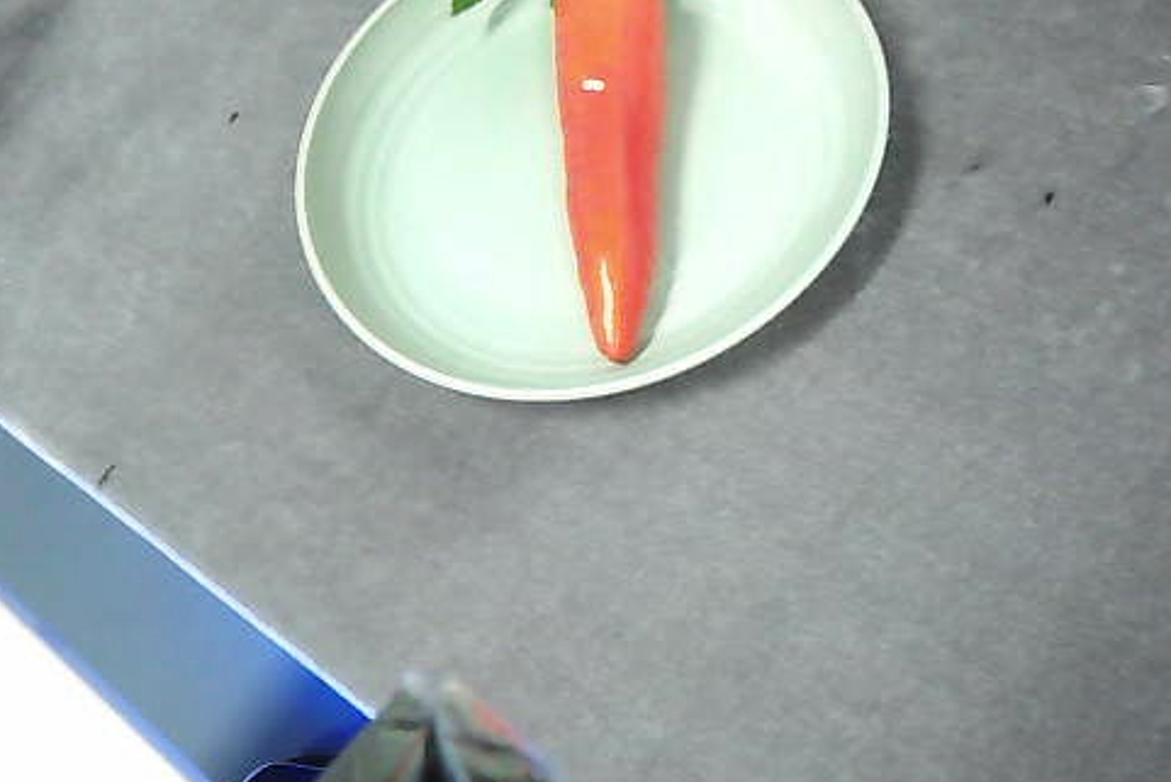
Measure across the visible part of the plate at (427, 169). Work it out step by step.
Physical size ≈ 19.5 cm
Edge pixels: (297, 168), (881, 153)
Size in the image = √((881 - 297)² + (168 - 153)²) = 584 px
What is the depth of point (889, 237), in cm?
35.2
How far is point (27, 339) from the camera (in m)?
0.435
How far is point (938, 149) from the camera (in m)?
0.357
